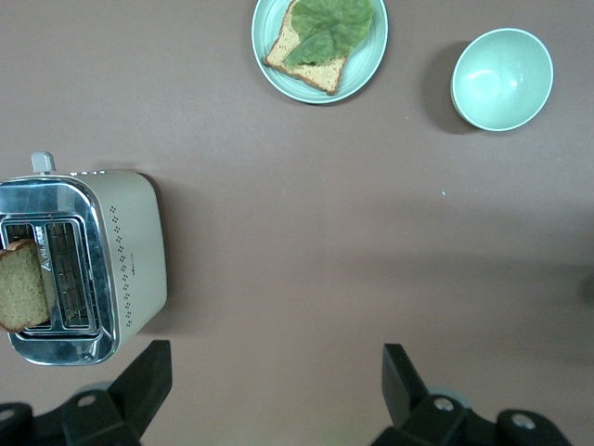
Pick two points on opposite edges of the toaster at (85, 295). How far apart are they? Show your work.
Real size ≈ 25.7 cm
Opposite edges: (76, 172), (91, 363)
Size in the image = √((91 - 76)² + (363 - 172)²) = 192 px
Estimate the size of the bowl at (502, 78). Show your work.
Real size ≈ 13.5 cm
Opposite edges: (502, 29), (502, 130)
Size in the image = 130 - 29 = 101 px
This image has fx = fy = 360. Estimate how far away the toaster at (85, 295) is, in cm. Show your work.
Depth = focal length · real size / size in the image = 360 · 25.7 / 192 = 48.2 cm
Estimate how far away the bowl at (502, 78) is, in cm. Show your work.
Depth = focal length · real size / size in the image = 360 · 13.5 / 101 = 48.1 cm
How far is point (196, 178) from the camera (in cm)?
59.6
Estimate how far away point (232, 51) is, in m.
0.556
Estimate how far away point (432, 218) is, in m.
0.586
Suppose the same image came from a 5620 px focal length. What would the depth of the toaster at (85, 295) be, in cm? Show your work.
Depth = focal length · real size / size in the image = 5620 · 25.7 / 192 = 752.3 cm
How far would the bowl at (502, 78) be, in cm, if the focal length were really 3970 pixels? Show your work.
Depth = focal length · real size / size in the image = 3970 · 13.5 / 101 = 530.6 cm
